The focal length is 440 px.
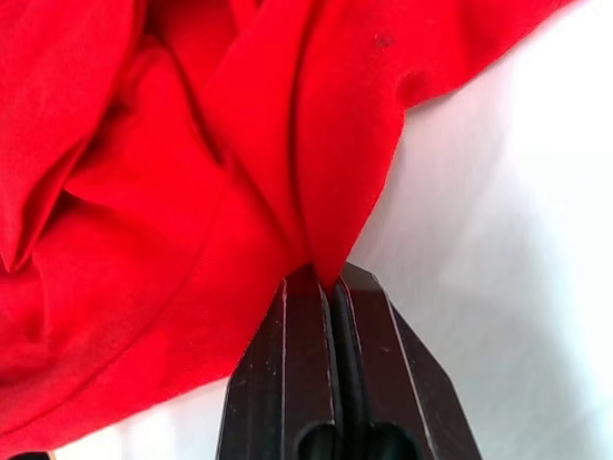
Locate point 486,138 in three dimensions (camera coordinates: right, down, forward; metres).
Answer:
(0.037, -0.019, 0.090)

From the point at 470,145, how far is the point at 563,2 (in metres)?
0.030

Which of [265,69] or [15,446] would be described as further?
[15,446]

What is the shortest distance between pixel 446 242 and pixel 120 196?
0.281 ft

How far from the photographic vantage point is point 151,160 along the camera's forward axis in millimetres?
118

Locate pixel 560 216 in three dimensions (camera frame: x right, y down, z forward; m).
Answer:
(0.049, -0.003, 0.085)

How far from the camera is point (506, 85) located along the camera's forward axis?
0.088 m

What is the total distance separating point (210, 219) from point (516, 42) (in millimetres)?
79

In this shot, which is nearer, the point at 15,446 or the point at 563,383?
the point at 563,383

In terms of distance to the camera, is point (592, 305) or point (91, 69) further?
point (91, 69)

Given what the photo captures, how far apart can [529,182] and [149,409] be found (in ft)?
0.385

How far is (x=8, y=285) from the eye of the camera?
0.441ft

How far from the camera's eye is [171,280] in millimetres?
117

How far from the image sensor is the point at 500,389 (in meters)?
0.086

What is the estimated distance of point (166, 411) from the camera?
12.7 centimetres

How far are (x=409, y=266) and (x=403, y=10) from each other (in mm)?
52

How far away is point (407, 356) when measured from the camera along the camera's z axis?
0.066 metres

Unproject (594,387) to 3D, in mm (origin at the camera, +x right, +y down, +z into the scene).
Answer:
(53, 29, 80)

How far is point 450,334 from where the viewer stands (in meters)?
0.091

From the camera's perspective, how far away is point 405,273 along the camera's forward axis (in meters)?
0.097
